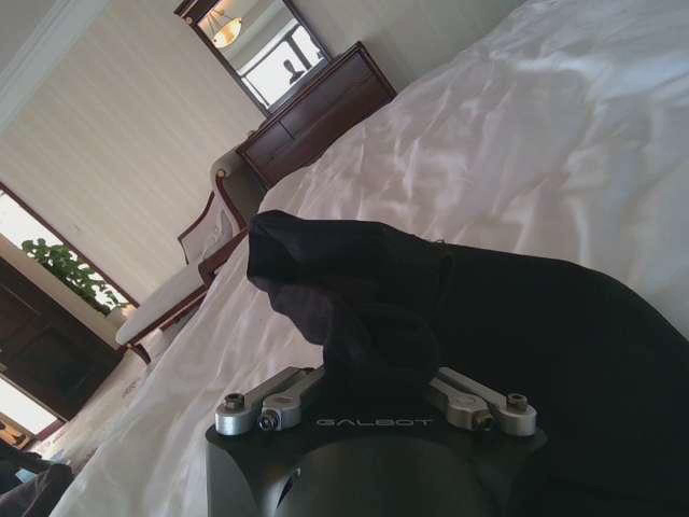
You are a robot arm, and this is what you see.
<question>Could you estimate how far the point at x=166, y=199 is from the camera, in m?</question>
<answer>It's about 3.819 meters away.</answer>
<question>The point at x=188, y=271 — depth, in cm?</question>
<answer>Estimated at 340.4 centimeters.</answer>
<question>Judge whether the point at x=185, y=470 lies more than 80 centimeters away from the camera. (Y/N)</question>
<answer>N</answer>
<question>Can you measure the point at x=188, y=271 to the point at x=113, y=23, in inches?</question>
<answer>It comes to 78.1 inches.</answer>
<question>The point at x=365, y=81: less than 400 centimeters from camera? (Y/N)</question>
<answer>Y</answer>
